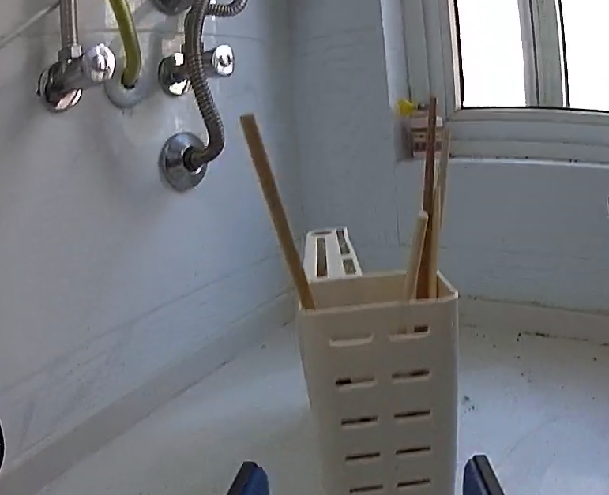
Operator: Estimate, in the real 3D scene, the distance from the tabletop @ (138, 458) to pixel (253, 419). Reply in plain English.
Robot: It comes to 120 mm.
Operator: From the holder @ (382, 410), how far is pixel (47, 395)? Reply in plain English.
Robot: ~331 mm
Operator: What's the range from the camera to pixel (457, 178)? Reply in plain English.
Robot: It's about 592 mm away.
